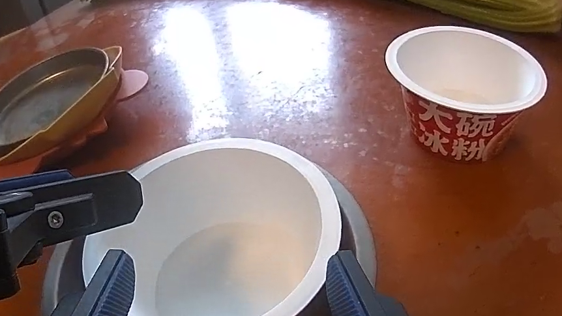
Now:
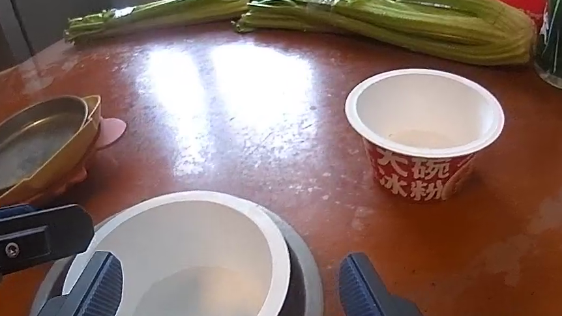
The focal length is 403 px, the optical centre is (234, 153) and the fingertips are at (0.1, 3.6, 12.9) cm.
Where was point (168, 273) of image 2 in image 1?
[199, 228]
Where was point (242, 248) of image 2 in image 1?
[284, 201]
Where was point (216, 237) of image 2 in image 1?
[255, 189]
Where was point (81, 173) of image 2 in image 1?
[101, 125]
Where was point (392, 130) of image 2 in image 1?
[433, 85]
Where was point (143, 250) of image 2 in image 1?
[172, 203]
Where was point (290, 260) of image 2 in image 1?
[340, 213]
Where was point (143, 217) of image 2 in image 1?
[174, 166]
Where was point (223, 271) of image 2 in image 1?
[262, 227]
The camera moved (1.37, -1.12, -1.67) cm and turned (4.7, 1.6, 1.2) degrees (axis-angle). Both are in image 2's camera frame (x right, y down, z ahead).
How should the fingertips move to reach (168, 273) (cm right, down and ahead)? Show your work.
Match in image 1: (199, 228)
Lens distortion: too large to triangulate
Estimated depth ~ 22.4 cm
Right of the camera ~ -3.8 cm
Down from the camera ~ 7.0 cm
From the fingertips = (right, down, depth) - fingertips = (-3.8, 7.0, 22.4) - (0.1, 3.6, 12.9) = (-3.9, 3.4, 9.5) cm
Would closing now pinch that exact spot? no
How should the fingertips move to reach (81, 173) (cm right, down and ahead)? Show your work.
Match in image 1: (101, 125)
Lens distortion: too large to triangulate
Estimated depth ~ 30.5 cm
Right of the camera ~ -12.2 cm
Down from the camera ~ 1.6 cm
From the fingertips = (right, down, depth) - fingertips = (-12.2, 1.6, 30.5) - (0.1, 3.6, 12.9) = (-12.3, -2.0, 17.6) cm
Would closing now pinch that exact spot? no
